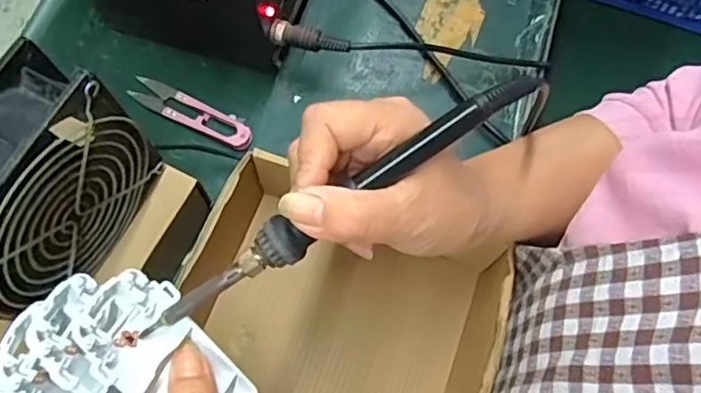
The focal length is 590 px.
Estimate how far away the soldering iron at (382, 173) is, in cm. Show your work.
Edges: (141, 335), (529, 75)
Actual size across the line of sight ~ 21.1 cm
Size in pixels = sqrt((529 - 141)**2 + (335 - 75)**2) = 467 px
Distance from the camera = focal length * actual size / size in pixels = 590 * 21.1 / 467 = 26.7 cm
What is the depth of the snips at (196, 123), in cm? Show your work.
Edges: (127, 90), (248, 146)
Actual size across the line of sight ~ 10.1 cm
Size in pixels = sqrt((248 - 127)**2 + (146 - 90)**2) = 133 px
Distance from the camera = focal length * actual size / size in pixels = 590 * 10.1 / 133 = 44.8 cm
